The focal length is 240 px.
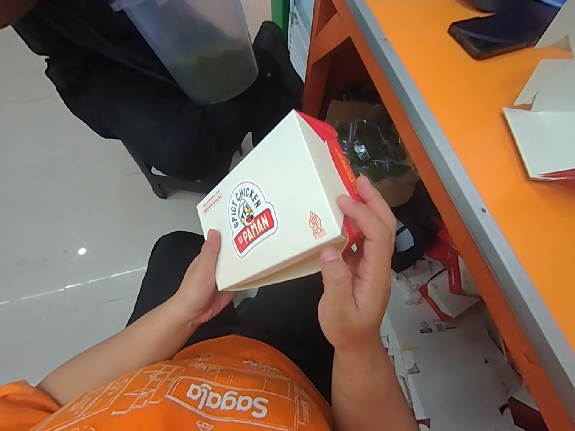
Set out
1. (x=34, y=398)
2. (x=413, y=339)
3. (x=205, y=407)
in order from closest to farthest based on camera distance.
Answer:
1. (x=205, y=407)
2. (x=34, y=398)
3. (x=413, y=339)

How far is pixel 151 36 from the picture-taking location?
1.619ft

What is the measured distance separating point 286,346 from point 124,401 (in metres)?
0.38

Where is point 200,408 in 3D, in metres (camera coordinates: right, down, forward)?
(-0.078, 0.173, 0.217)

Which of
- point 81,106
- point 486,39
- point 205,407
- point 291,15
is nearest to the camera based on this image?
point 205,407

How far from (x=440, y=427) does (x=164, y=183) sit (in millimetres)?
1263

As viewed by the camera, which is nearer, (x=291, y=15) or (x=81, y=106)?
(x=81, y=106)

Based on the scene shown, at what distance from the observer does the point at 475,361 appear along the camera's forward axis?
70.2cm

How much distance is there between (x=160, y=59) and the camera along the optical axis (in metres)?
0.53

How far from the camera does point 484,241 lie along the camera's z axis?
0.27 meters

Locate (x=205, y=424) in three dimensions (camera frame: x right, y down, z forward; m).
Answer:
(-0.070, 0.178, 0.206)

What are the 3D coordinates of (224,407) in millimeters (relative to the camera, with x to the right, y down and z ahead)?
(-58, 176, 222)

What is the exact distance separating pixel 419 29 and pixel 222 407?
1.939ft

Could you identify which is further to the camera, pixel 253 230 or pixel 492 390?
pixel 492 390

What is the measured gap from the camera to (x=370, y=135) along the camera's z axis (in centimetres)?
78.1

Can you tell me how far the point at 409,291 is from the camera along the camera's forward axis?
770 millimetres

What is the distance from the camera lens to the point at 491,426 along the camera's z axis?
670 millimetres

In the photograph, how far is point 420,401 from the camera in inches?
26.30

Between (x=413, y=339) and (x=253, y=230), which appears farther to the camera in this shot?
(x=413, y=339)

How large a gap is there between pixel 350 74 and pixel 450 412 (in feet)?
3.42

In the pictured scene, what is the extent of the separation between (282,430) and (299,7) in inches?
58.90

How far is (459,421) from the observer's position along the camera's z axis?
66.5 centimetres

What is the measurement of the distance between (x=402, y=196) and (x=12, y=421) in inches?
32.92
